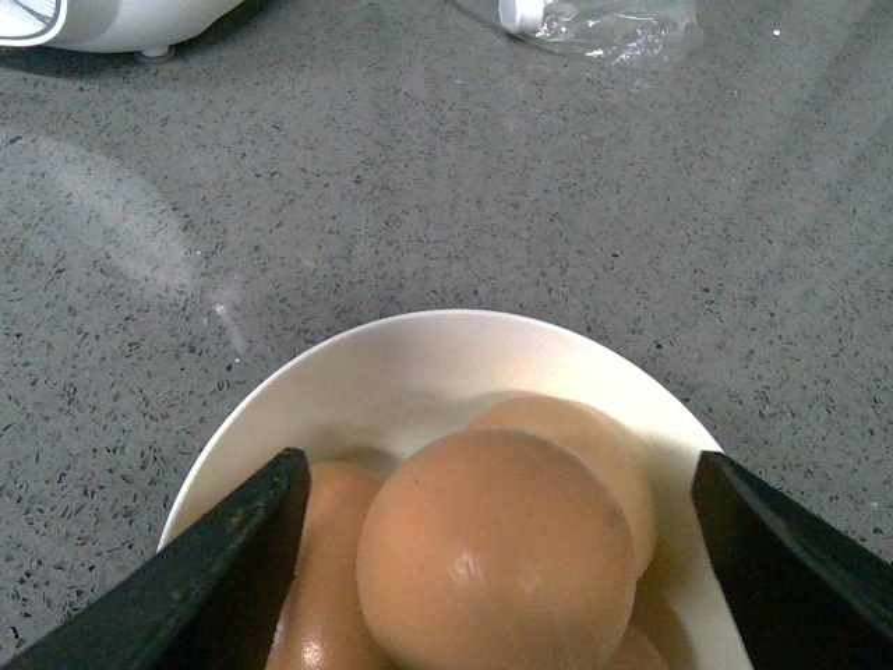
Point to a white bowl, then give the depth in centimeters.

column 419, row 335, 13.3 centimeters

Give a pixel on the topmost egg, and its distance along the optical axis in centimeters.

column 496, row 572, 6.9 centimeters

